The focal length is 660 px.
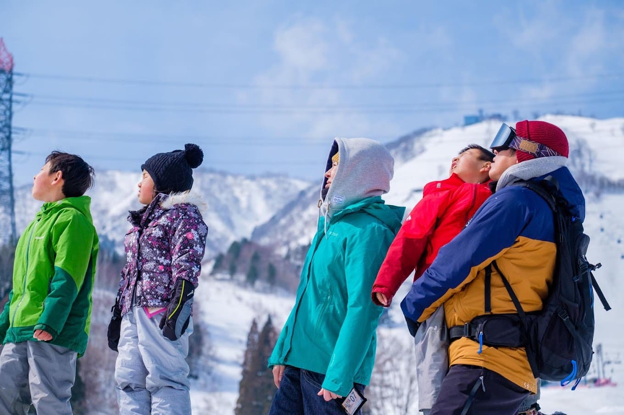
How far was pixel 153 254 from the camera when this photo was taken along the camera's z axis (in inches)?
175

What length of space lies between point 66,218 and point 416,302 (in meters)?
2.89

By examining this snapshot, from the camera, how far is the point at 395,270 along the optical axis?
3426mm

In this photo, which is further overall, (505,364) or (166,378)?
(166,378)

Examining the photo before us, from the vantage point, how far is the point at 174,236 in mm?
4453

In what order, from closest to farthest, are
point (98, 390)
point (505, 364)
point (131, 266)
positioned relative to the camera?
point (505, 364) < point (131, 266) < point (98, 390)

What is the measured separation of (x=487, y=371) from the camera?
10.5 ft

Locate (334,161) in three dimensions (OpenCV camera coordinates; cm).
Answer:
(15, -30, 427)

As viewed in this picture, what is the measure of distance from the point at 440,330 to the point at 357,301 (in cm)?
47

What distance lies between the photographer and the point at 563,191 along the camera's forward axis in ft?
11.3

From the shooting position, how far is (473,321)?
130 inches

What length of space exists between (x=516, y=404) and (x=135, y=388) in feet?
7.82

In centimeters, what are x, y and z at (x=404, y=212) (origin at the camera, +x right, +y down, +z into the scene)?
(57, 3, 404)

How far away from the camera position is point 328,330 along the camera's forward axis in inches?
146

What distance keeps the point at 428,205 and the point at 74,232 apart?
2.73 meters

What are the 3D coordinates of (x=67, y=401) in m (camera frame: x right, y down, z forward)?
(-1.76, 1.40, 4.73)

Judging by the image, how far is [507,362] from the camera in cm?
321

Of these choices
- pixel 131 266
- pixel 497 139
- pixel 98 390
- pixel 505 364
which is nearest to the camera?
pixel 505 364

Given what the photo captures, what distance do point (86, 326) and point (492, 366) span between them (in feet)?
10.4

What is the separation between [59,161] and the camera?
521cm

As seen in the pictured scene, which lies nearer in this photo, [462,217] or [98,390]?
[462,217]

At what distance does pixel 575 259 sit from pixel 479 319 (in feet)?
1.89

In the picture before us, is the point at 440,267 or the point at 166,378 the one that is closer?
the point at 440,267
